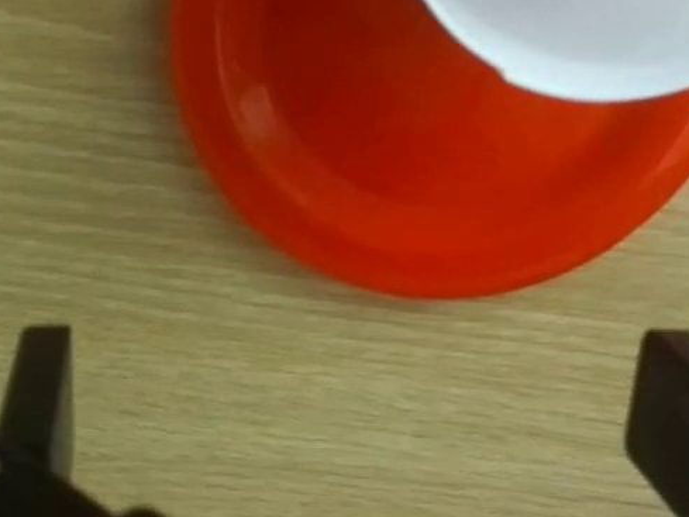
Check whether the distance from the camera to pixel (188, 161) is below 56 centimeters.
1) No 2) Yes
2
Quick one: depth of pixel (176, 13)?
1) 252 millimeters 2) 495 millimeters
1
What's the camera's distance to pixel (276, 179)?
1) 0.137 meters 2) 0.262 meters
2
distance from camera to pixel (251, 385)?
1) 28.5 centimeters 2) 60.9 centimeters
1
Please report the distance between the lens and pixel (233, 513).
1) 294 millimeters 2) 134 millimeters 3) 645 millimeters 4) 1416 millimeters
1
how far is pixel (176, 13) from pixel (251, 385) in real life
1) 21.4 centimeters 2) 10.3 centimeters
2
